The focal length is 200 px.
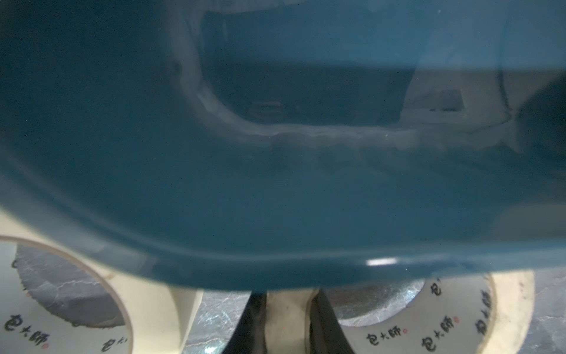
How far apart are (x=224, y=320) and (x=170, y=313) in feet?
0.191

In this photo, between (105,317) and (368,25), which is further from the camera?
(105,317)

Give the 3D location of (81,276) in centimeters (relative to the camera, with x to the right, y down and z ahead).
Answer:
(-11.4, 5.2, 10.9)

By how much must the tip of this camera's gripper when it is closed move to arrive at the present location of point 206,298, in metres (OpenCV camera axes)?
(-0.050, 0.020, 0.024)

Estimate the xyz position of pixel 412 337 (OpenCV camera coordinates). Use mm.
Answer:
(63, 76, 99)

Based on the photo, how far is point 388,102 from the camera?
9.8 centimetres

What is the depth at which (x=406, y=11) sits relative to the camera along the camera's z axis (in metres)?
0.088

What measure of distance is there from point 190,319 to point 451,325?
0.398 feet

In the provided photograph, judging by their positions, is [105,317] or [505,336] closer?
[505,336]

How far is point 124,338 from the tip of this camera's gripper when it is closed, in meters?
0.098

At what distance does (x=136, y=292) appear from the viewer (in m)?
0.075

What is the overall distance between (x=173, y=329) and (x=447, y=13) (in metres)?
0.175

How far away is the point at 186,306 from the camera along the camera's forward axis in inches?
3.32

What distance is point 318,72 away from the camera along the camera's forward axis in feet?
0.305

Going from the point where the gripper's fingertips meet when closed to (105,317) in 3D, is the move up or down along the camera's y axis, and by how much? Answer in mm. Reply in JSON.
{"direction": "down", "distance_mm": 28}

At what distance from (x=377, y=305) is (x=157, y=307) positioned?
0.128m

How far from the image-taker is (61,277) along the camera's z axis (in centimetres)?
10.7

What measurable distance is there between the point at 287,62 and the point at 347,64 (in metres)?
0.028

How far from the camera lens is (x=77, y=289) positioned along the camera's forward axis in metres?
0.110

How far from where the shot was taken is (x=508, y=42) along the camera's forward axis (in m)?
0.095

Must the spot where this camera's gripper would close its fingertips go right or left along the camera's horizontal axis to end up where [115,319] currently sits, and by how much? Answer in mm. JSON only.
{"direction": "left", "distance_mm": 102}

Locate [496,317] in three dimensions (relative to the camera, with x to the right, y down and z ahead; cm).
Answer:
(8.5, 5.5, 8.0)

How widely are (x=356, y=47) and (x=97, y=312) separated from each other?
0.636 ft

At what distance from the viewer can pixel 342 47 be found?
0.091m
